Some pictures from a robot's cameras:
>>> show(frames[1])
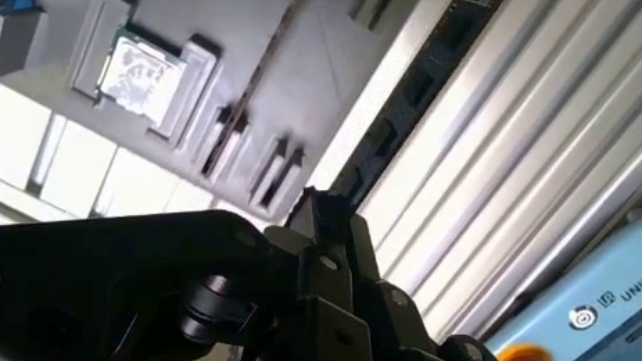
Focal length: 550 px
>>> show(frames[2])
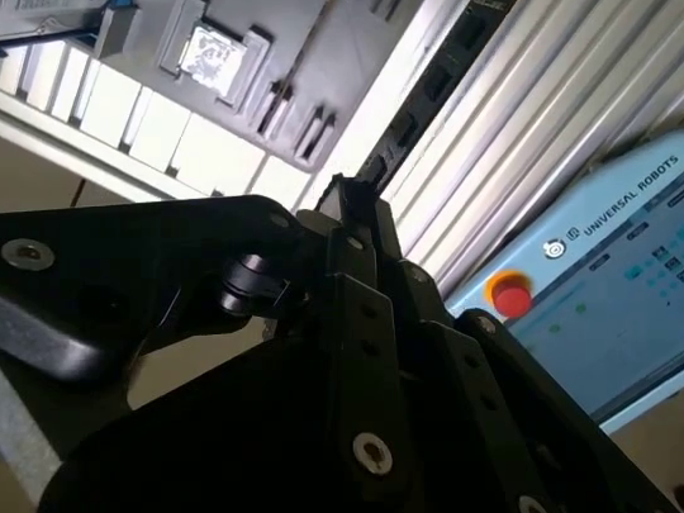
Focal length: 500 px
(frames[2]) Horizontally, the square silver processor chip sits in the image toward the left.
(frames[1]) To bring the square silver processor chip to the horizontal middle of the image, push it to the right.
